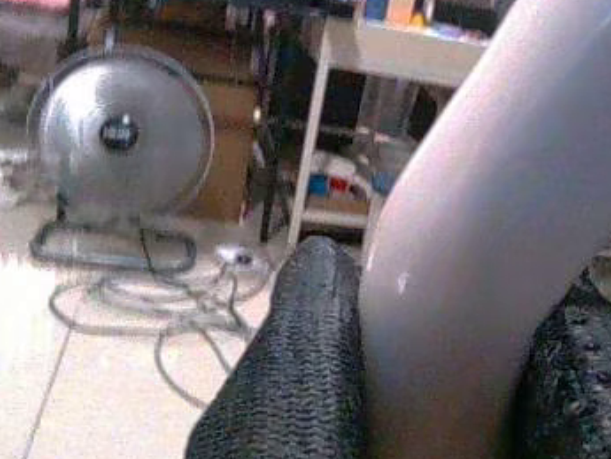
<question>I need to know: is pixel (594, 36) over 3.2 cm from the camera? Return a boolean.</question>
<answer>True</answer>
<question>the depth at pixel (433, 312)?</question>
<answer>I'd say 7.3 cm.</answer>
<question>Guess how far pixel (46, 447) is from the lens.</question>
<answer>Roughly 113.2 cm from the viewpoint.</answer>
